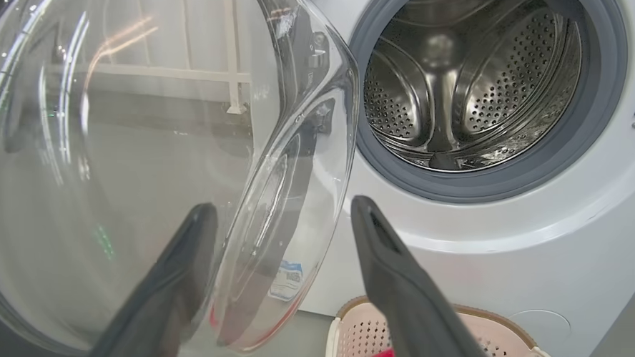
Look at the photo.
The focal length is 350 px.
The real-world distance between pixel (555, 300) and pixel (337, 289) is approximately 12.3 in.
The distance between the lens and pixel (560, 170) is 17.5 in.
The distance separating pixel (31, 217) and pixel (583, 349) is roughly 28.3 in.
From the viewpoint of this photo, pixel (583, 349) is 22.2 in away.
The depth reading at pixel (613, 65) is 14.7 in.
